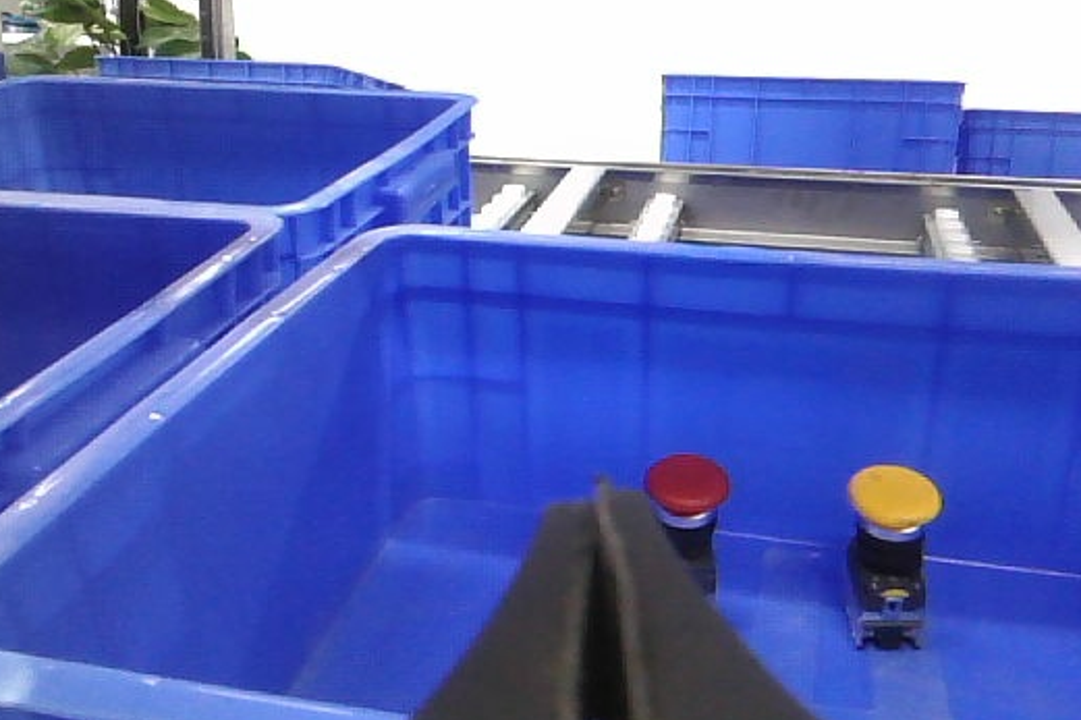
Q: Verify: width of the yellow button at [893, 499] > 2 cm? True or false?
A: True.
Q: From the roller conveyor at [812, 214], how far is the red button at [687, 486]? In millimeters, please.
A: Approx. 802 mm.
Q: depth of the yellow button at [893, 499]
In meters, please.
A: Approx. 0.443 m.
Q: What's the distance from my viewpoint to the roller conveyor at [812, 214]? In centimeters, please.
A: Approx. 120.2 cm.
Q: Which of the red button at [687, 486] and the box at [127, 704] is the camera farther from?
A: The red button.
